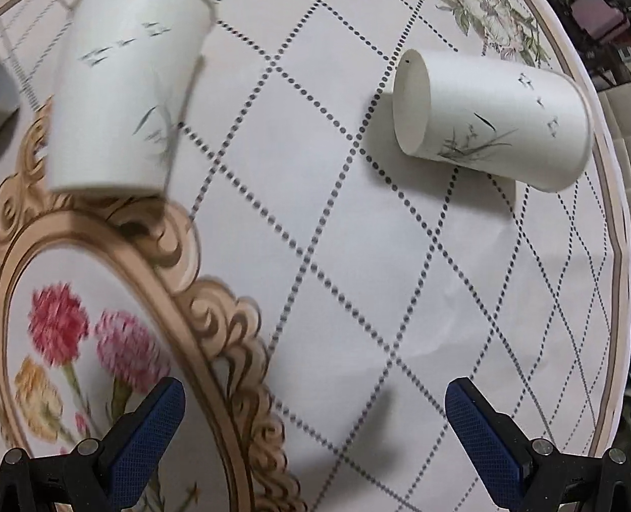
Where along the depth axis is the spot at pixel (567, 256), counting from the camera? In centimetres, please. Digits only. 17.2
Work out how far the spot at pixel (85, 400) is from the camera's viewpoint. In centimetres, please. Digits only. 11.8
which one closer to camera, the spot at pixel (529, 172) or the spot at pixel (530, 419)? spot at pixel (529, 172)
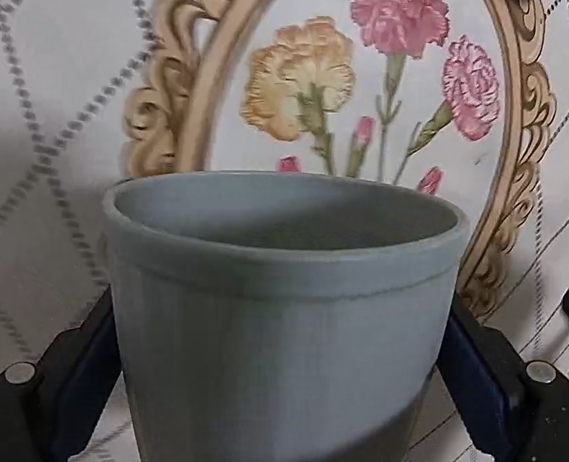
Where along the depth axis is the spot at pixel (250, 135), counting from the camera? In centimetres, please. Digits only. 16.6
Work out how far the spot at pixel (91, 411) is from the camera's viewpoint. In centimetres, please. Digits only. 8.0
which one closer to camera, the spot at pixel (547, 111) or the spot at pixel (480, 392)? spot at pixel (480, 392)
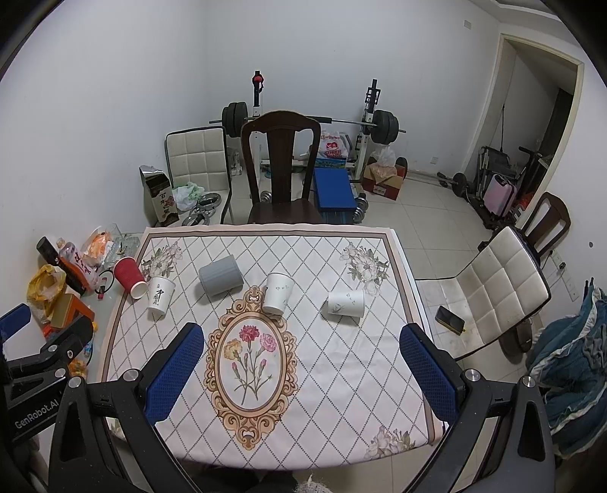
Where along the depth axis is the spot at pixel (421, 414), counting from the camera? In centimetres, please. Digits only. 40.6
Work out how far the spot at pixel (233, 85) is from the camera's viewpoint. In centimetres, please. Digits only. 158.0
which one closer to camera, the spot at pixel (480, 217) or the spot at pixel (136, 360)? spot at pixel (136, 360)
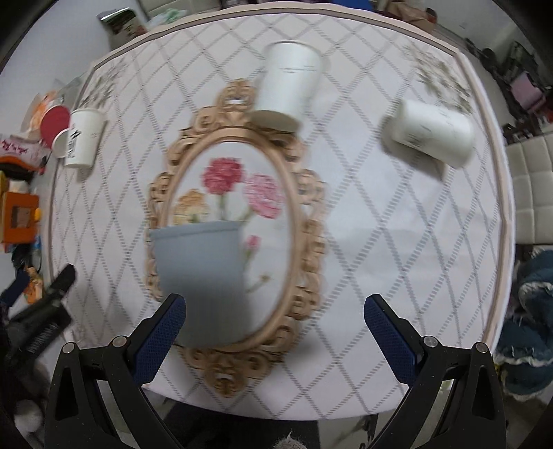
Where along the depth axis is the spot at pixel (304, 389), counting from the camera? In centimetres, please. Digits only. 21.0
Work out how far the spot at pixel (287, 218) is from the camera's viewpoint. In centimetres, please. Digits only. 21.3
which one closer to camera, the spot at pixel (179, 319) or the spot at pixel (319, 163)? spot at pixel (179, 319)
